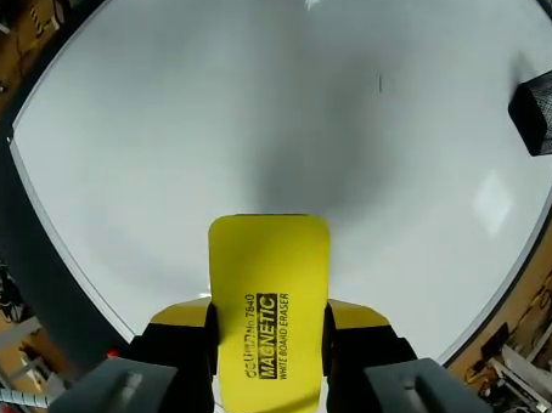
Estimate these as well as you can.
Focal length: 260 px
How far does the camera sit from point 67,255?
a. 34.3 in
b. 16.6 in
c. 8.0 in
c

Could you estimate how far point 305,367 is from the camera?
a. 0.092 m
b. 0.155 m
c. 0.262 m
a

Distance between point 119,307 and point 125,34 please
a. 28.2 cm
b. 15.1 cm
a

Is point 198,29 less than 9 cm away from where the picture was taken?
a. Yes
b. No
b

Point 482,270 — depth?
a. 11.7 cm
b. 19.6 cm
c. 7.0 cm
b

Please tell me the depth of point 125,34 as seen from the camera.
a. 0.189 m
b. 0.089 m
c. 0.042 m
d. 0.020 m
a

